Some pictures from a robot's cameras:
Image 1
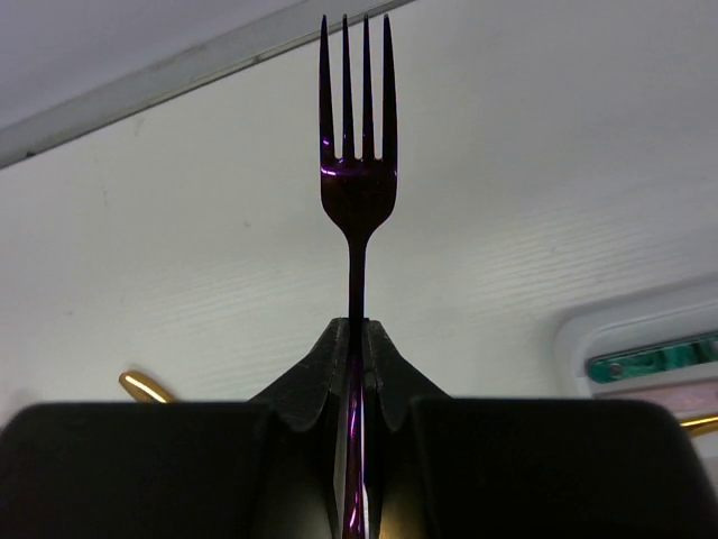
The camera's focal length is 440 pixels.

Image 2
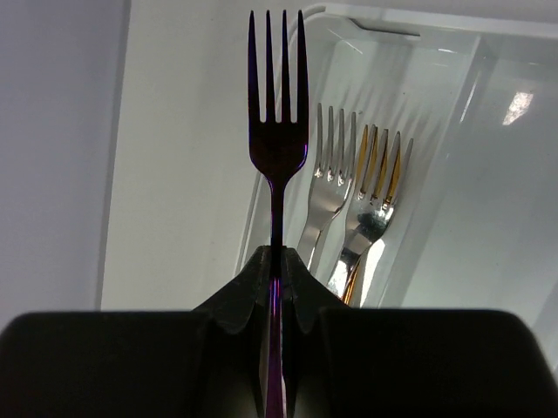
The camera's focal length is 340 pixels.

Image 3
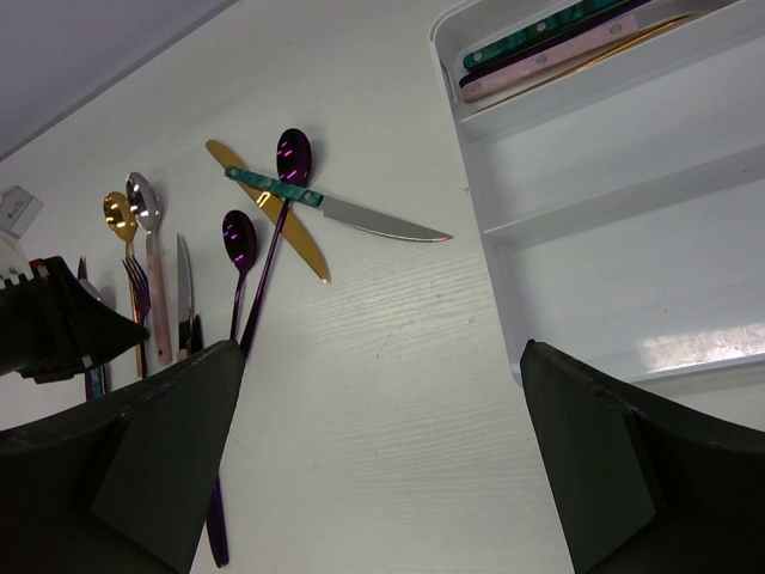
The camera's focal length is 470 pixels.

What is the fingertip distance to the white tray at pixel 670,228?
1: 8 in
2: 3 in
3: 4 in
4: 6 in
1
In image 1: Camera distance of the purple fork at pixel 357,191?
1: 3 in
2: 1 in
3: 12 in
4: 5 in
4
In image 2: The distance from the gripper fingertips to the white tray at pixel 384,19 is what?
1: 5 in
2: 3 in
1
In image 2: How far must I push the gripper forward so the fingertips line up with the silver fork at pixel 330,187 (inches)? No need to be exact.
2 in
